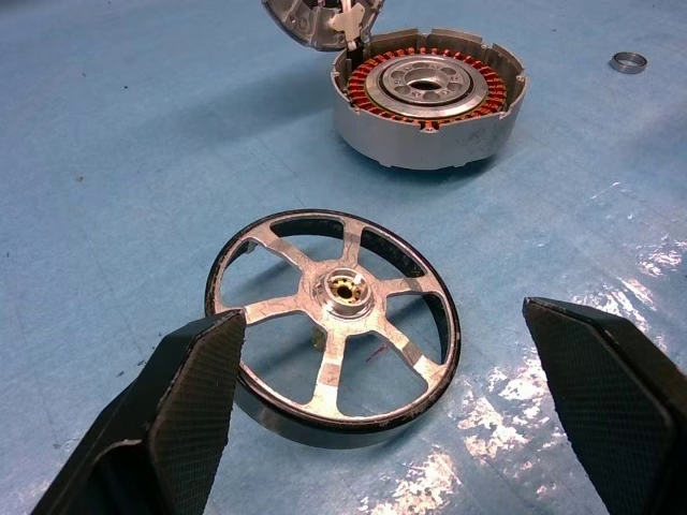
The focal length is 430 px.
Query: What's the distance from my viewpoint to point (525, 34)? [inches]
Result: 11.5 inches
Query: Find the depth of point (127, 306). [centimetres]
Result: 16.8 centimetres
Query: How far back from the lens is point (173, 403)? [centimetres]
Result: 6.6 centimetres
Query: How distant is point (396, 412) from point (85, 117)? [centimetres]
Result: 26.0 centimetres
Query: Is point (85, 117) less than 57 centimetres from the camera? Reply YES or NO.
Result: YES
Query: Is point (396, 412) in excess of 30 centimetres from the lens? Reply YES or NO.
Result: NO
